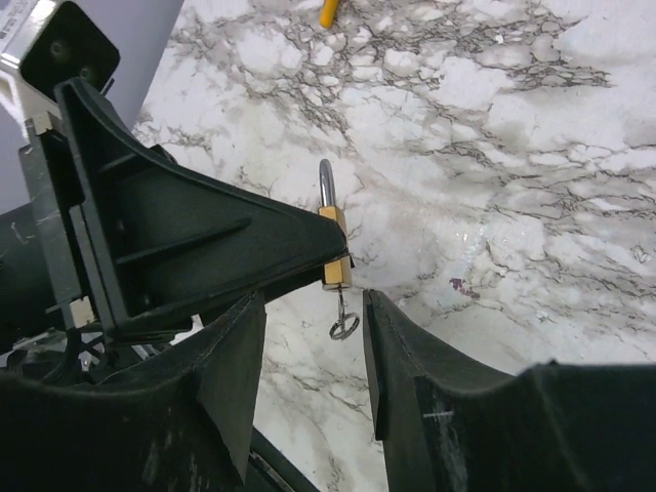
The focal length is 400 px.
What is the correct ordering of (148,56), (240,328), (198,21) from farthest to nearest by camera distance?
(148,56)
(198,21)
(240,328)

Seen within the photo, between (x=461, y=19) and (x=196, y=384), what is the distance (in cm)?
36.5

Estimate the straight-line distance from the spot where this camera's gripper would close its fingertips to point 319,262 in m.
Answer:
0.014

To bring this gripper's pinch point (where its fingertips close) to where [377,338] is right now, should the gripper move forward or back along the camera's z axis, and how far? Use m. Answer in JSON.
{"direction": "back", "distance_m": 0.029}

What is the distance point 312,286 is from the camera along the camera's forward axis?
37.3 centimetres

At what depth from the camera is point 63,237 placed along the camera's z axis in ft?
0.467

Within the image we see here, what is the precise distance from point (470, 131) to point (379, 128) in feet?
0.269

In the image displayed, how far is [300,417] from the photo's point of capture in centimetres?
35.9

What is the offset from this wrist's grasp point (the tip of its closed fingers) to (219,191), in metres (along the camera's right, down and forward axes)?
(-0.036, -0.041, 0.003)

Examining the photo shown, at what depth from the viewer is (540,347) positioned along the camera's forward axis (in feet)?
0.880

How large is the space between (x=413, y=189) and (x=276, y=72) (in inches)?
8.78

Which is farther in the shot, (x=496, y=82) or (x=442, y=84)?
(x=442, y=84)

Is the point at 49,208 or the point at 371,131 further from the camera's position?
the point at 371,131

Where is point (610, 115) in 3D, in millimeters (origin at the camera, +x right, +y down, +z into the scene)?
(188, -90, 267)

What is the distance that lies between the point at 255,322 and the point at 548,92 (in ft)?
0.916

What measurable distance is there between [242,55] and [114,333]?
432 mm

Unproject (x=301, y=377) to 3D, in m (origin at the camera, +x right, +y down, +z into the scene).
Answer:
(-0.027, 0.117, 0.364)

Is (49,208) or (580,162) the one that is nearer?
(49,208)

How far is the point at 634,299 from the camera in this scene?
0.246 m

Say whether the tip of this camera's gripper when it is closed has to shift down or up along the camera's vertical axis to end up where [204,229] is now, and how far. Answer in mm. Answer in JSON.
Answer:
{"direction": "up", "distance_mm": 27}

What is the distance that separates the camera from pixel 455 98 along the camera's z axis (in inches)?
12.89

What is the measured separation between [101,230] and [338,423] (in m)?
0.267

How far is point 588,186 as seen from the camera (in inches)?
10.55

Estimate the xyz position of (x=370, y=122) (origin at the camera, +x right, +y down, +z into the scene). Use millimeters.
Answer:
(36, -116, 368)

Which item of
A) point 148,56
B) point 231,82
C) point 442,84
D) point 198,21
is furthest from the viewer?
point 148,56

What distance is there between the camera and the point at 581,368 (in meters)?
0.034

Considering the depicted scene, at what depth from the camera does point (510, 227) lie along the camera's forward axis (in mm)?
290
